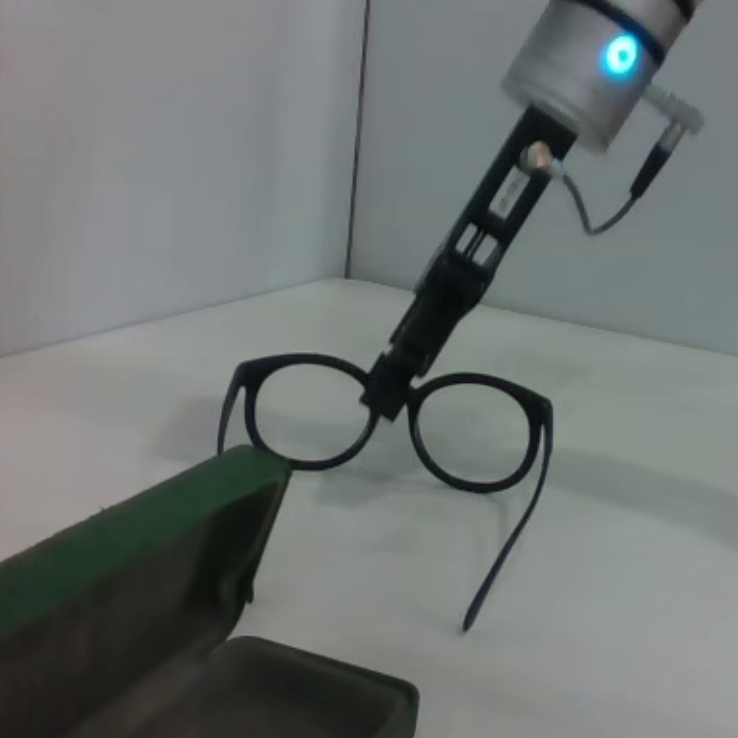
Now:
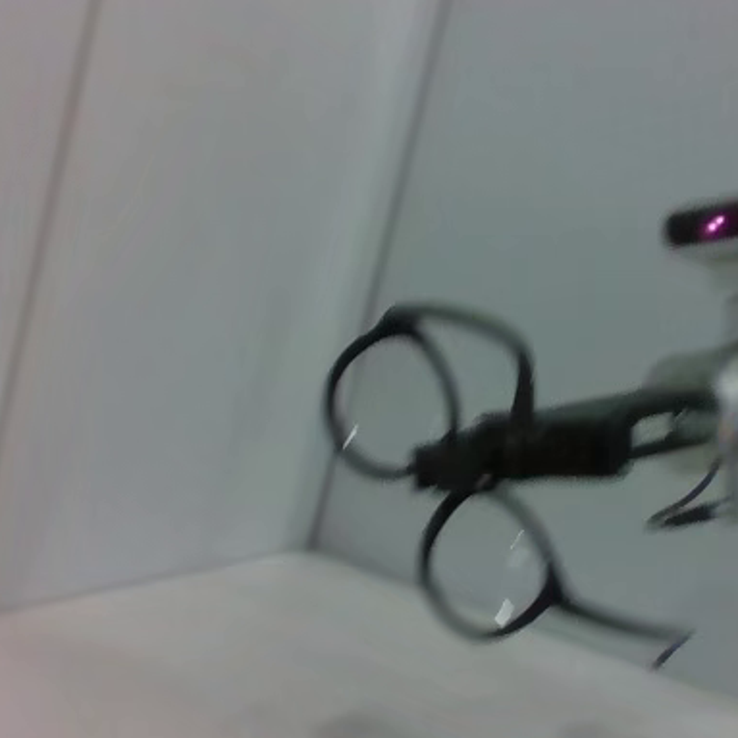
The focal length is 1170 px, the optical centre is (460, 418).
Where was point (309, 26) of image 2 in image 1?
out of view
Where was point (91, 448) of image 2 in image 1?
[94, 173]
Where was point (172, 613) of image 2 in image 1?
[209, 340]
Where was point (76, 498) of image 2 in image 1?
[89, 227]
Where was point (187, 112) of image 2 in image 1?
out of view
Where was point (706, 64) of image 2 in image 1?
out of view
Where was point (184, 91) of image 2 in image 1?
out of view
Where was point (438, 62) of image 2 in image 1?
out of view
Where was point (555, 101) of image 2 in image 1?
out of view
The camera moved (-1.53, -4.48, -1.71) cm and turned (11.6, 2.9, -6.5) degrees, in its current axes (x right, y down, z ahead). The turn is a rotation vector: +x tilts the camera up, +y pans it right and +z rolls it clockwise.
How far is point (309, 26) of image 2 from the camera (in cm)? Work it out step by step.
In image 1: out of view, so can't triangulate
Estimated depth ~ 76.1 cm
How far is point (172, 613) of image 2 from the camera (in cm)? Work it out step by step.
In image 1: (209, 340)
Lens distortion: small
Corrected for the turn = (209, 340) rotated by (-11.6, -2.9, 6.5) degrees = (142, 546)
Parallax in y = 546 - 613 = -67 px
Pixels from centre = 546 - 418 = 128 px
Depth = (focal length * move down - pixels from centre * move ahead) / parallax = (1170 * (-4.48) - 128 * (-1.71)) / (-67) = (-5241.6 - (-218.88)) / (-67) = -5022.72 / (-67) = 75.0 cm
